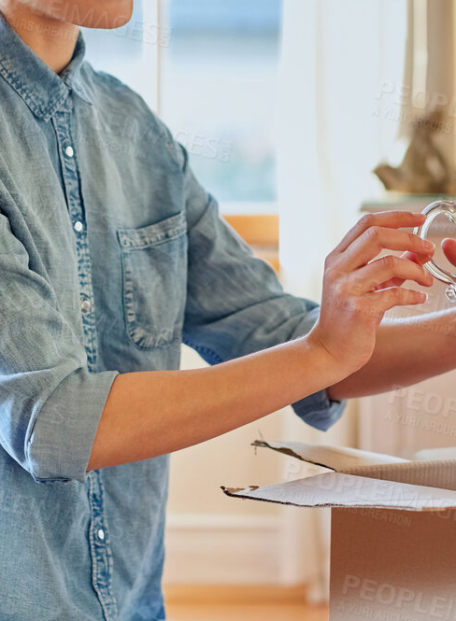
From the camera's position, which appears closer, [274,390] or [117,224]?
[274,390]

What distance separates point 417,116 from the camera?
9.06 ft

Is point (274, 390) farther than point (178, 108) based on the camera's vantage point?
No

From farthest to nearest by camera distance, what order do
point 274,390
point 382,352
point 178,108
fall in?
point 178,108 > point 382,352 > point 274,390

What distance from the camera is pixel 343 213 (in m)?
2.78

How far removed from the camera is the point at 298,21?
9.23ft

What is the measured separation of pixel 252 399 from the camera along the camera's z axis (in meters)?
1.16

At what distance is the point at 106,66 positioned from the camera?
2940mm

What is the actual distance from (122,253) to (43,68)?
0.63ft

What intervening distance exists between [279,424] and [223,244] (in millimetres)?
1292

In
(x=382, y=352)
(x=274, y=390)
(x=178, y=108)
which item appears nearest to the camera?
(x=274, y=390)

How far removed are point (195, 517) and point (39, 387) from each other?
1.78 metres

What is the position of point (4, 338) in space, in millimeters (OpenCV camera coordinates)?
(-182, 23, 1163)

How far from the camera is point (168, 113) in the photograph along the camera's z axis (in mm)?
3002

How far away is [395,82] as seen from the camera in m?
2.78

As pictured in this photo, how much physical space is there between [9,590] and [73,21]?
538mm

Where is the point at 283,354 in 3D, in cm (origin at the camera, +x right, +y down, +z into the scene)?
(5, 4, 117)

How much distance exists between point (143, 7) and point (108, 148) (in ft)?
5.11

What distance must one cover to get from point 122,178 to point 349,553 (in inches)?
19.3

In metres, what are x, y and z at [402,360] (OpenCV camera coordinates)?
(0.17, 0.05, 1.39)

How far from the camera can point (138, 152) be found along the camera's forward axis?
1.50m

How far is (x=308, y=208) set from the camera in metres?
2.77

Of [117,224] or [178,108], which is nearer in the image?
[117,224]
